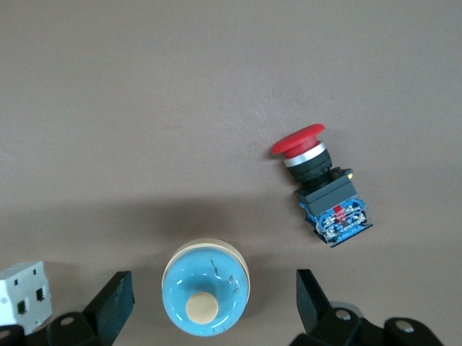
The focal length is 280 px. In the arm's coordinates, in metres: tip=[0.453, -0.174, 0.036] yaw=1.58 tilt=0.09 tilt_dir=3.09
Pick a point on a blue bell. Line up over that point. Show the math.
Blue bell: pixel (206, 290)
Spot straight below the gripper: (215, 266)
Offset right in the picture ≈ -0.005 m
Offset up in the picture ≈ -0.013 m
Picture right, in the arm's axes = (cos(yaw), sin(yaw)) = (cos(1.58), sin(1.58)) = (-0.009, 1.000)
Picture up, in the arm's axes = (-sin(yaw), cos(yaw)) = (-1.000, -0.009)
Move = offset right × picture right + offset up × picture up = -0.005 × (-0.009, 1.000) + (-0.013) × (-1.000, -0.009) = (0.013, -0.005) m
Target = tip + move = (0.453, -0.174) + (0.013, -0.005) = (0.466, -0.179) m
Length of the move = √(0.013² + (-0.005)²) = 0.014 m
Already lined up (within 0.02 m)? 0.014 < 0.02, so yes
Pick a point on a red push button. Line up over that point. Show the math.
Red push button: pixel (320, 189)
Spot straight below the gripper: (215, 266)
Offset right in the picture ≈ 0.068 m
Offset up in the picture ≈ 0.049 m
Picture right, in the arm's axes = (cos(yaw), sin(yaw)) = (cos(1.58), sin(1.58)) = (-0.009, 1.000)
Picture up, in the arm's axes = (-sin(yaw), cos(yaw)) = (-1.000, -0.009)
Move = offset right × picture right + offset up × picture up = 0.068 × (-0.009, 1.000) + 0.049 × (-1.000, -0.009) = (-0.050, 0.068) m
Target = tip + move = (0.453, -0.174) + (-0.050, 0.068) = (0.403, -0.106) m
Length of the move = √((-0.050)² + 0.068²) = 0.084 m
Already lined up (within 0.02 m)? 0.084 ≥ 0.02, so no
